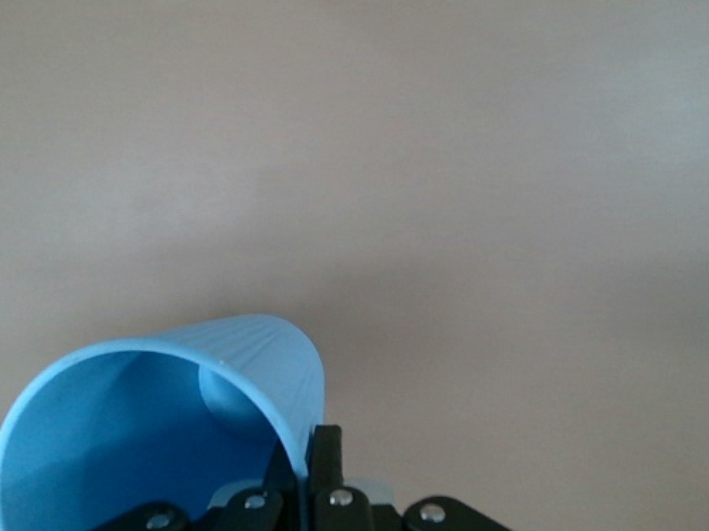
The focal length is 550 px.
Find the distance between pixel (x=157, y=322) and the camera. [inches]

Roughly 24.0 in.

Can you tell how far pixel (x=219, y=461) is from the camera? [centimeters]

Roughly 21.9 cm.

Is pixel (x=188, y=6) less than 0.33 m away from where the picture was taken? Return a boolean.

False

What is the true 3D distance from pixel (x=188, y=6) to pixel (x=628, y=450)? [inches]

Roughly 23.6 in.

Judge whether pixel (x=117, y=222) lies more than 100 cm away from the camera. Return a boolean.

False

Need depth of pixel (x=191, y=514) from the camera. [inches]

Roughly 7.4 in.

